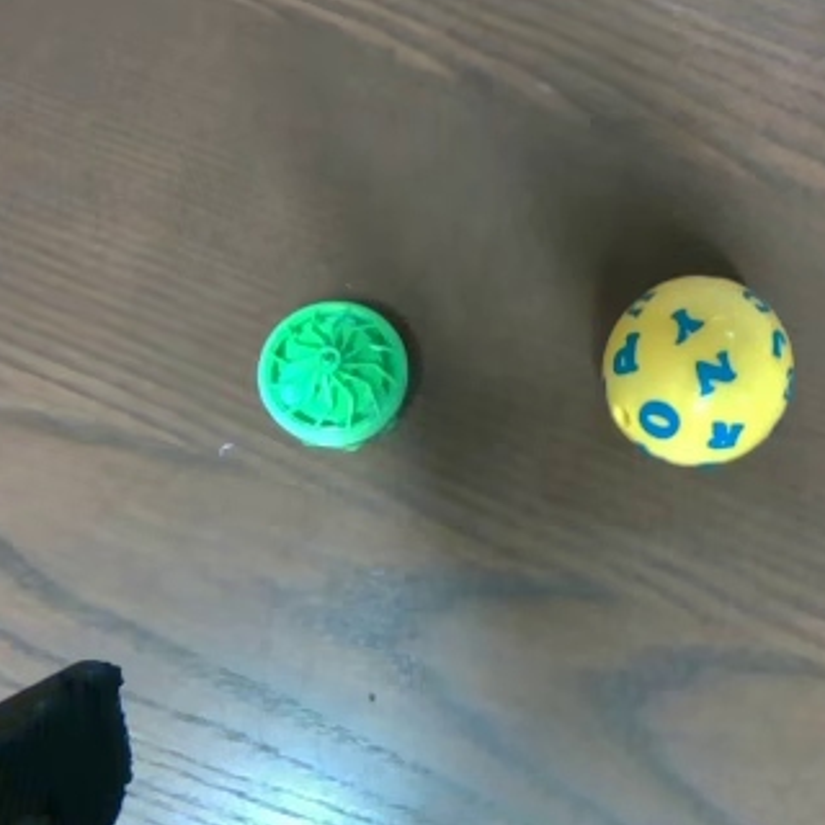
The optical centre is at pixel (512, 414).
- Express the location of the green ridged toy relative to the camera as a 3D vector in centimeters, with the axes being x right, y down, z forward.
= [-6.2, -1.5, 28.8]
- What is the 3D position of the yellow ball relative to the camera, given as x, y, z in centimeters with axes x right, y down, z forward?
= [5.8, -2.0, 26.3]
